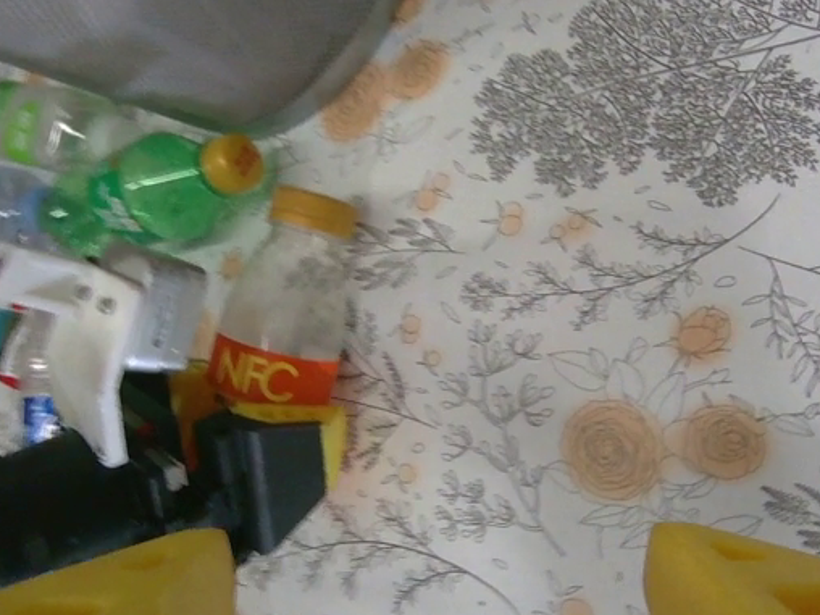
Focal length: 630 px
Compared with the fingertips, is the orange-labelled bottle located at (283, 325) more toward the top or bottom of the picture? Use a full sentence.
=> The orange-labelled bottle located at (283, 325) is nearer the top of the picture than the fingertips.
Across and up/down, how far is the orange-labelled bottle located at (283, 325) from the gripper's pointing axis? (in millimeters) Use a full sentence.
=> To center the orange-labelled bottle located at (283, 325) on the tool axis, the gripper moves 65 mm left and 48 mm down.
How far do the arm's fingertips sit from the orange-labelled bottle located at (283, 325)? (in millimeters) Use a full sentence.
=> Measured at the fingertips, my distance to the orange-labelled bottle located at (283, 325) is 195 mm.
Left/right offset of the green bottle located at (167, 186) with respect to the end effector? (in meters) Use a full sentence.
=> Centering the tool tip on the green bottle located at (167, 186) calls for a sideways translation of 0.141 m left.
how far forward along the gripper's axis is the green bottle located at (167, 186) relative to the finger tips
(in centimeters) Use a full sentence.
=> Ignoring sideways offset, the green bottle located at (167, 186) is ahead of the fingertips along the tool axis by 26.6 cm.
